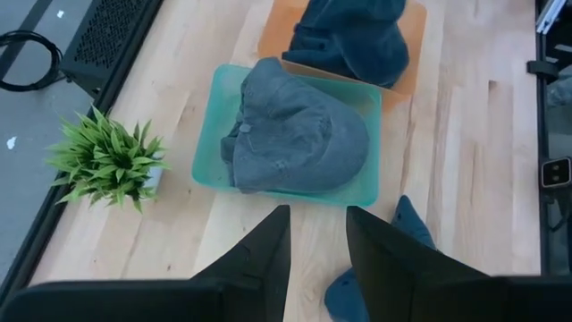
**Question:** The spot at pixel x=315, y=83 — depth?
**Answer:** Approximately 44.6 cm

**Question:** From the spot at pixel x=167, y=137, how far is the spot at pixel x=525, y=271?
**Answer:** Approximately 59.6 cm

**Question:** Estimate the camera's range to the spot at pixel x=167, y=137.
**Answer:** Approximately 46.6 cm

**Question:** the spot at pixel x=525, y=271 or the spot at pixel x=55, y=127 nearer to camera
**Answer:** The spot at pixel x=525, y=271

